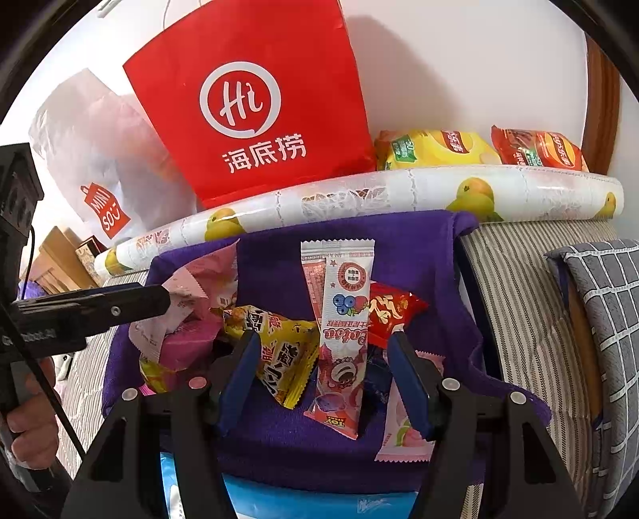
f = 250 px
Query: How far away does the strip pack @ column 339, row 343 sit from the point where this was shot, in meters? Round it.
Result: 0.12 meters
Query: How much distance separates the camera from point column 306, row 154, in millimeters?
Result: 229 millimeters
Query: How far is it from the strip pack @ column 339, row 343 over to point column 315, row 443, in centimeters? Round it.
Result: 8 centimeters
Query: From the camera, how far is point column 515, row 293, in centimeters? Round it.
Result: 17 centimeters
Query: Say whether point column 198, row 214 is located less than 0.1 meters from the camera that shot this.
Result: nope
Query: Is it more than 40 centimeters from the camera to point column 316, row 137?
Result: nope
